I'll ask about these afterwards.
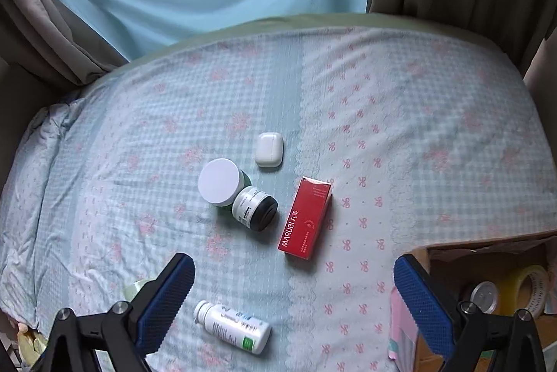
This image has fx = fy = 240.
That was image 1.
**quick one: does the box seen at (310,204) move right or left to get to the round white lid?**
left

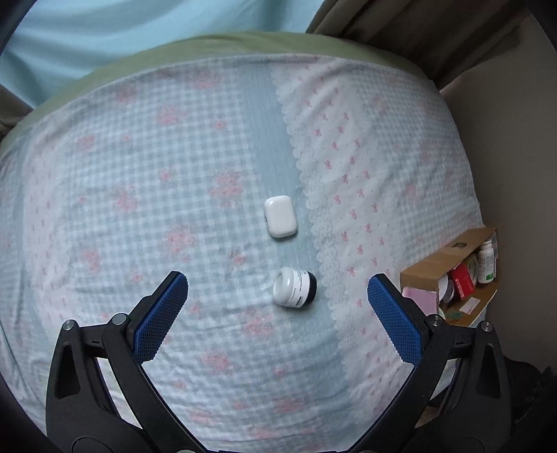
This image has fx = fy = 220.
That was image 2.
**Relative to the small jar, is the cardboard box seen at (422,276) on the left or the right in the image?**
right

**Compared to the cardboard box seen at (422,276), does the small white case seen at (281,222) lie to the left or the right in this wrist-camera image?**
left

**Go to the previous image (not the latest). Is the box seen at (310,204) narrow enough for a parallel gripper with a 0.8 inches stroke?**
no

